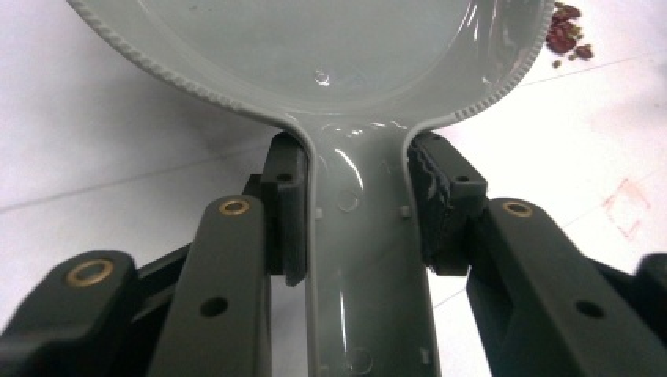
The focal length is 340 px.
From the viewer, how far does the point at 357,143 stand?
0.10 m

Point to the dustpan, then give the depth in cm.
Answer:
(315,54), 12.4 cm

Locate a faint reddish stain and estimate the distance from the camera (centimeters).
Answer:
[625, 208], 22.2 centimeters

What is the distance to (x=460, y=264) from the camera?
0.09 metres

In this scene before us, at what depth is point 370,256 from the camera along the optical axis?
0.295ft

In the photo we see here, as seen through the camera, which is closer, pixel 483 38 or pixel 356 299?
pixel 356 299

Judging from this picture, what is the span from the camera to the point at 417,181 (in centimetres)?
9.3

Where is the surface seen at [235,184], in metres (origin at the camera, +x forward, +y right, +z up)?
(0.139, -0.040, 0.002)

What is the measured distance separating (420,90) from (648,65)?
1.063 feet

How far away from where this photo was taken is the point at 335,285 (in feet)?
0.28

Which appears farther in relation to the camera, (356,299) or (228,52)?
(228,52)

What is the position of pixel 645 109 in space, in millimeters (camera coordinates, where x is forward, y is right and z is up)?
(279, 257, 66)

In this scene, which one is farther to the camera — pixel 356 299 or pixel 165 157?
pixel 165 157

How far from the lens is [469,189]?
7.6 cm

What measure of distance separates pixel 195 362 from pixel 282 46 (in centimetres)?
10.6

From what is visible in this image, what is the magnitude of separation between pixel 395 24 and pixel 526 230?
9.8 centimetres

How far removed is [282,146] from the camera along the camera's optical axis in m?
0.10

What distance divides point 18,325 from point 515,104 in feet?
0.82

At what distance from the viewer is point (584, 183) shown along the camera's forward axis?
21.7cm
